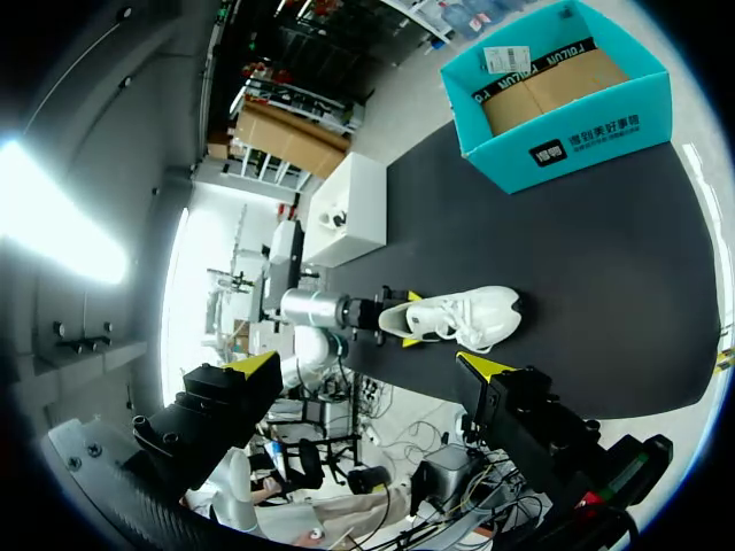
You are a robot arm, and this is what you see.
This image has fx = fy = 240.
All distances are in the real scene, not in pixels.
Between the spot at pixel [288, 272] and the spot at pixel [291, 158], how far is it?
Approximately 2.58 m.
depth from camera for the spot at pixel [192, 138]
The depth is 3.31 m.
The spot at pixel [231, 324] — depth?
Roughly 3.68 m.
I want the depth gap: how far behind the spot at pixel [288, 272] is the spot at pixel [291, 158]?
My estimate is 1.70 m.
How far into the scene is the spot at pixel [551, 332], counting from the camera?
I'd estimate 0.30 m.
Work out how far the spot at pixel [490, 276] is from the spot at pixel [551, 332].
About 0.16 m.
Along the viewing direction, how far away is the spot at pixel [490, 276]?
The camera is 0.43 m from the spot at pixel [490, 276].
